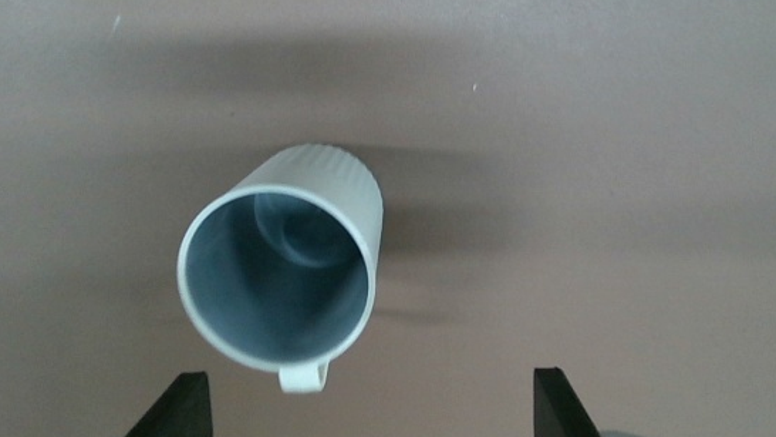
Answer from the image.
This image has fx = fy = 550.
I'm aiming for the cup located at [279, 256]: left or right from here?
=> left
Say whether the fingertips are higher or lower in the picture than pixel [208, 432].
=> higher
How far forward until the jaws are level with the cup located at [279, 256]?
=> 15.5 cm
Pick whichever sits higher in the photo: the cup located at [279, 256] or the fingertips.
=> the cup located at [279, 256]
